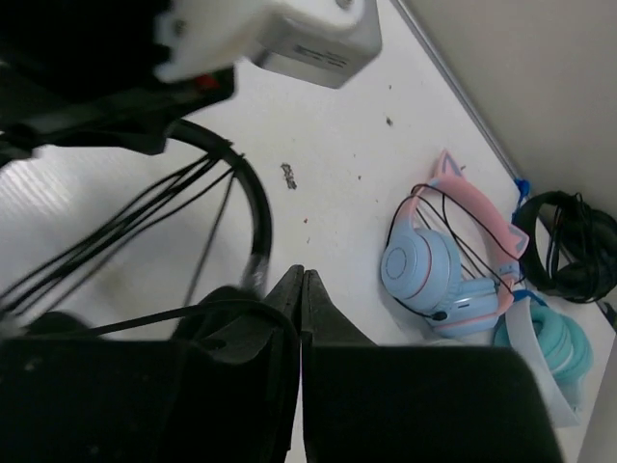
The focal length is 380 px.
**Give the along-axis distance from the fingertip plane to the headphones at <420, 260>. Answer in cm.**
About 13.0 cm.

**Looking at the image, is the headphones at <420, 260> situated on the gripper's left or right?**
Right.

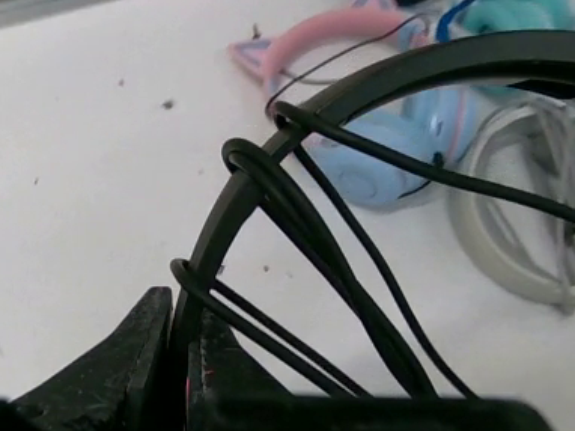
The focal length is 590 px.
**Give the along-axis distance from the fingertip plane to the round earcup at <371, 183>. Answer in cm.**
About 25.7 cm.

**Looking at the image, is the round earcup at <371, 183> situated on the gripper's left or right?**
Right.

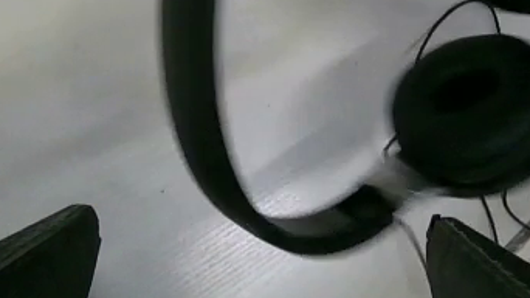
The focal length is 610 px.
**Give the along-axis distance from the fingertip plane to the round earcup at <474, 112>. Answer in cm.**
About 7.8 cm.

**Looking at the image, is the round earcup at <474, 112> situated on the gripper's left or right?**
Right.

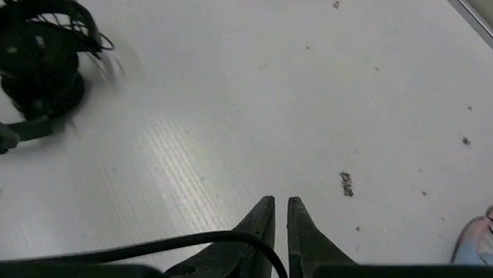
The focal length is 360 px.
**Give the along-axis distance from the fingertip plane to the headphones at <36, 49>. Answer in cm.**
About 20.4 cm.

**Looking at the image, is the headphones at <36, 49> situated on the gripper's left or right?**
Left.

